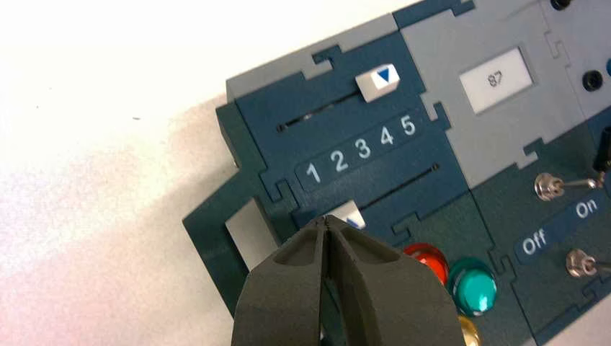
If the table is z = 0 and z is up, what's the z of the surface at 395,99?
8.7 cm.
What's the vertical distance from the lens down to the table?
24.2 cm.
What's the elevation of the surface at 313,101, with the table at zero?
8.8 cm.
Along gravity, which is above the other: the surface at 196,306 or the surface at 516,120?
The surface at 516,120.
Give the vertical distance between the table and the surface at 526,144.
8.7 cm.
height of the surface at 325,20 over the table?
0.0 cm.
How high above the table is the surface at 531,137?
8.7 cm.
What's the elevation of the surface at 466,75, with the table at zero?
8.6 cm.
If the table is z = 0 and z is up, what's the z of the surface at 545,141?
8.7 cm.
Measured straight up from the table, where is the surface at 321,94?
8.7 cm.
